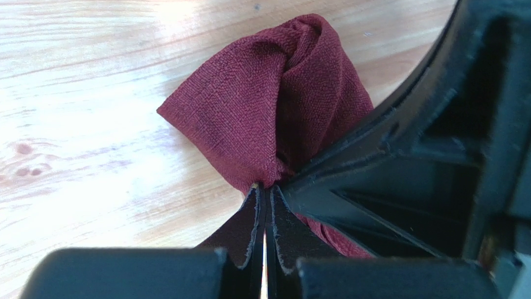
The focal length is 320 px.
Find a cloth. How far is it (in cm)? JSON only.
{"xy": [273, 99], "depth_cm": 12.8}
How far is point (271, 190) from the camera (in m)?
0.135
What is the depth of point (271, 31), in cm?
13.3
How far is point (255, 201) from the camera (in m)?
0.121
